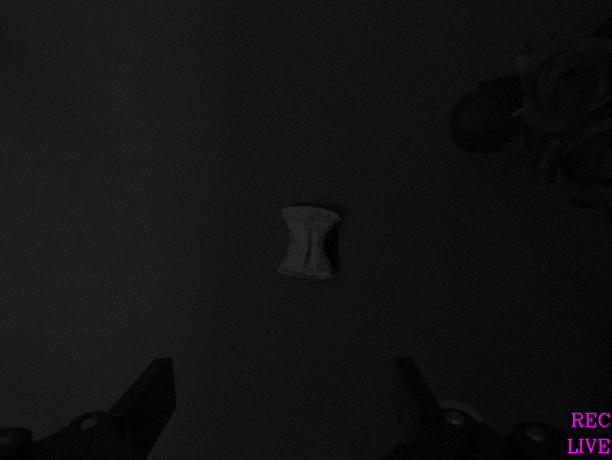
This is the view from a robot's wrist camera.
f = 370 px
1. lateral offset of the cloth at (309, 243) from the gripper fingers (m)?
0.010 m right
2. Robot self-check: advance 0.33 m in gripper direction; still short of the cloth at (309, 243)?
yep
